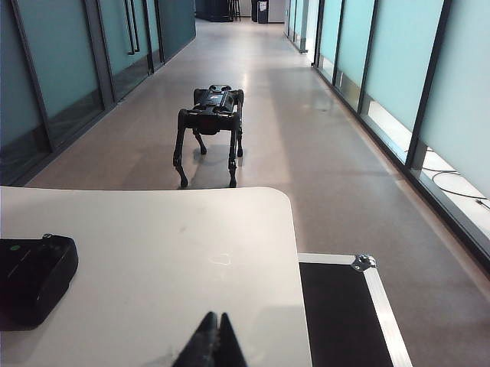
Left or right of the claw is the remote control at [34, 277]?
Left.
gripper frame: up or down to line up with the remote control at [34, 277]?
Down.
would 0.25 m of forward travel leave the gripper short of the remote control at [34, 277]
No.
